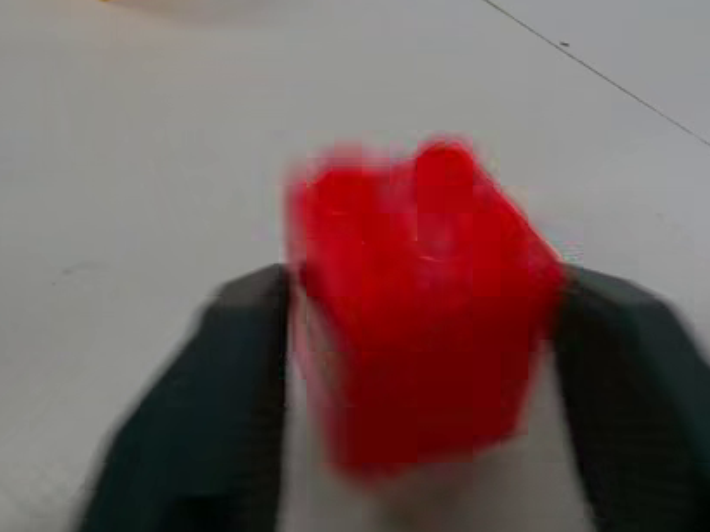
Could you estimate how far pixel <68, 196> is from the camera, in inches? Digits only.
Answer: 5.8
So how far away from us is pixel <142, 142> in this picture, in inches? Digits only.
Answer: 6.3
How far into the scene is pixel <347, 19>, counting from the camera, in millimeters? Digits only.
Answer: 196
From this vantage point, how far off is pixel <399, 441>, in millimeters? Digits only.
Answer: 101
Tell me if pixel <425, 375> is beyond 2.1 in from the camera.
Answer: yes
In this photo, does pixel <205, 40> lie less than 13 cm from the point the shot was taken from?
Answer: no
